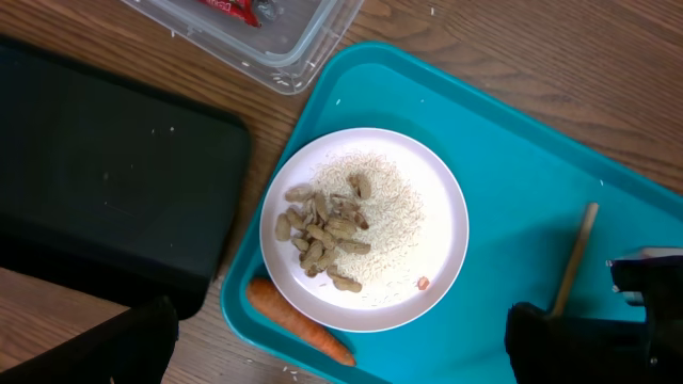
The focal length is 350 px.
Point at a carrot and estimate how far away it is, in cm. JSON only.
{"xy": [269, 303], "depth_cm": 31.2}
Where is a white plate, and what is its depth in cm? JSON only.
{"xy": [333, 307], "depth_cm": 33.1}
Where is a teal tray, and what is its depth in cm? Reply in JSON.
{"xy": [531, 176], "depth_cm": 32.4}
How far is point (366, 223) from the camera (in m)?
0.308
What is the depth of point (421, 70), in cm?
30.2
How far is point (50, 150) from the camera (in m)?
0.317
